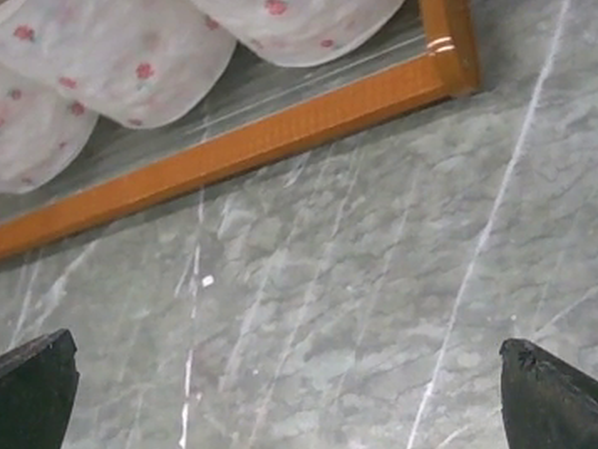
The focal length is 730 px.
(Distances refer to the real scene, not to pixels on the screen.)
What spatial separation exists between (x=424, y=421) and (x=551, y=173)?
11.7 cm

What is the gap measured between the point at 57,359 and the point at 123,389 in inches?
10.75

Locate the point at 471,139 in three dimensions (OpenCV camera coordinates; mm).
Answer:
(78, -38, 330)

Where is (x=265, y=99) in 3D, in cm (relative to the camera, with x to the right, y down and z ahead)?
(-1.8, -6.6, 38.9)

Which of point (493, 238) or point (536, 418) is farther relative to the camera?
point (493, 238)

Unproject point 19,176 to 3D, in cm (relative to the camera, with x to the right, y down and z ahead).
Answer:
(-17.2, -2.9, 45.0)

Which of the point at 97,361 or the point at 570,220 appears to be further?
the point at 97,361

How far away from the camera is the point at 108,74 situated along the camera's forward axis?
367mm

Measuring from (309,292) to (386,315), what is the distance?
44 millimetres

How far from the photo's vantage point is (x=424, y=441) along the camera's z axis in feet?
0.987

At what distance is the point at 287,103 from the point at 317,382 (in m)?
0.145

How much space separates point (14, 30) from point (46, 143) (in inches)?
4.33

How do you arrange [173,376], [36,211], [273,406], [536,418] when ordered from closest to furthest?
[536,418] → [273,406] → [173,376] → [36,211]

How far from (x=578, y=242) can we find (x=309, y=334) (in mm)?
130

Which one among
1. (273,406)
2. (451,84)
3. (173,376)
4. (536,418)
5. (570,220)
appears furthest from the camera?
(173,376)

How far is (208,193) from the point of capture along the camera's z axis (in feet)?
1.343

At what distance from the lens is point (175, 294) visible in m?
0.402

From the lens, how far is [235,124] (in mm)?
395

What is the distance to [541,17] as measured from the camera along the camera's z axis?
329 millimetres

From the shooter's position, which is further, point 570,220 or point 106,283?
point 106,283

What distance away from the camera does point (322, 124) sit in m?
0.350

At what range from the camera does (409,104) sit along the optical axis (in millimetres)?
330

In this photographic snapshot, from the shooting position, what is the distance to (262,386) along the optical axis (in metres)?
0.353
